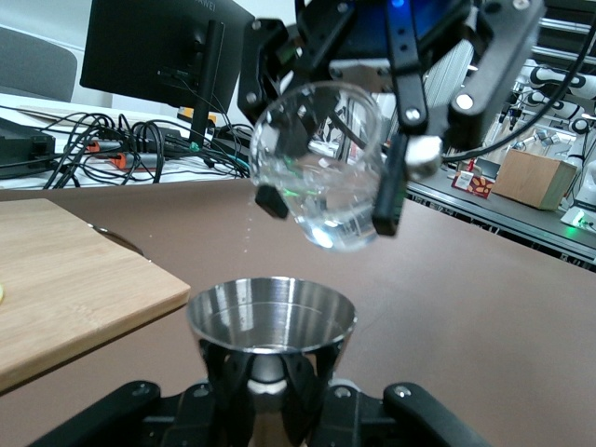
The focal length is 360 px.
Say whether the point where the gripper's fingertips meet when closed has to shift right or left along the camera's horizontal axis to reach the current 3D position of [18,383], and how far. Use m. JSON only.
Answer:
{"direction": "left", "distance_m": 0.161}

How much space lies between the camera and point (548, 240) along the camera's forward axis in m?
1.521

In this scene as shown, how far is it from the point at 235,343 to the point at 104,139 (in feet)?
2.408

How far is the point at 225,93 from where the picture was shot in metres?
1.166

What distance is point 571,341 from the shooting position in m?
0.519

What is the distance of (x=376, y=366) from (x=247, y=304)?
0.842 feet

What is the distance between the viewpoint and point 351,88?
0.555 feet

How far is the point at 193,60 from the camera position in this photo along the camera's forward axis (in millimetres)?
957

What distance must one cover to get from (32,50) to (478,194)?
8.095ft

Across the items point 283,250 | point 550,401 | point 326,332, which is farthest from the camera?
point 283,250

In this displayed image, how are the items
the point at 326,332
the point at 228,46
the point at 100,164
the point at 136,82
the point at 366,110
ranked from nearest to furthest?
the point at 326,332, the point at 366,110, the point at 100,164, the point at 136,82, the point at 228,46

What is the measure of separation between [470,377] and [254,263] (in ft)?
0.897

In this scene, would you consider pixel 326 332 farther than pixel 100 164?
No

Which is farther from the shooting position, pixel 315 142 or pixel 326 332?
pixel 315 142

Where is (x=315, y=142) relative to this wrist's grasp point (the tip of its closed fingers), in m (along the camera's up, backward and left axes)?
(0.104, -0.011, -0.017)

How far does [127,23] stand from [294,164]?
0.793 meters

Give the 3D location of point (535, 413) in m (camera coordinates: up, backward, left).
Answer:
(-0.176, -0.338, -0.221)

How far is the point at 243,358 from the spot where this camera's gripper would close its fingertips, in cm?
8.6

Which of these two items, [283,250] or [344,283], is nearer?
[344,283]

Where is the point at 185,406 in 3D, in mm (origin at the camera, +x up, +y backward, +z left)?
(-52, -103, 33)

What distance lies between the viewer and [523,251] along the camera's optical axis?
1015 mm

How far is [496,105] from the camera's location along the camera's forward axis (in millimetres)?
156

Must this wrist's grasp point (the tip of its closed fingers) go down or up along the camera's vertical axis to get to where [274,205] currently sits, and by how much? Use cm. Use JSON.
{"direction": "up", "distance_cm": 7.3}

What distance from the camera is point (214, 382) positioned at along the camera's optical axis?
9.1 centimetres

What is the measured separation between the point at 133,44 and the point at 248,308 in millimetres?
869

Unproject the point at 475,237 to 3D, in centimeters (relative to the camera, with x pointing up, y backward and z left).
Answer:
(-2.9, -99.5, -48.2)

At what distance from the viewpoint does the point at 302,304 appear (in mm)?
117
